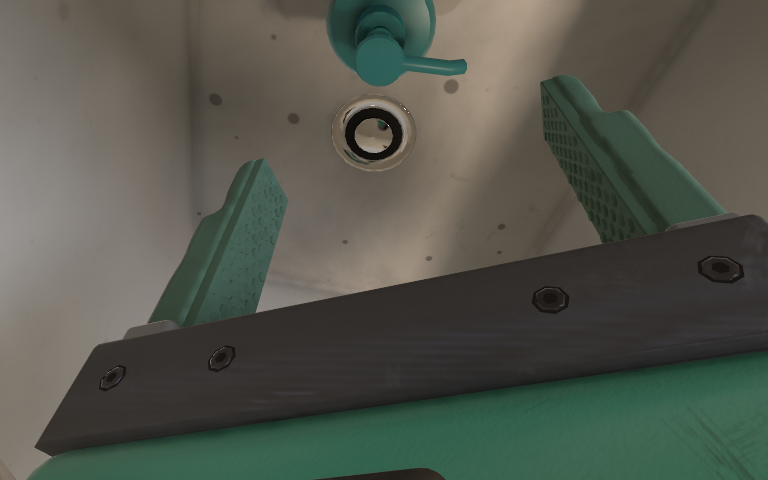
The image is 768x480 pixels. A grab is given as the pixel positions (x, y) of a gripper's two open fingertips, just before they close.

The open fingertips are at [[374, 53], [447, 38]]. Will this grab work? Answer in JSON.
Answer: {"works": false, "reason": "too_narrow"}

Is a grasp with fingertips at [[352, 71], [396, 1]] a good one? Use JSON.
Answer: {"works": true}

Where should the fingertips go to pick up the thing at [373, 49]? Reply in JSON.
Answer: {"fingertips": [[402, 0], [408, 74]]}

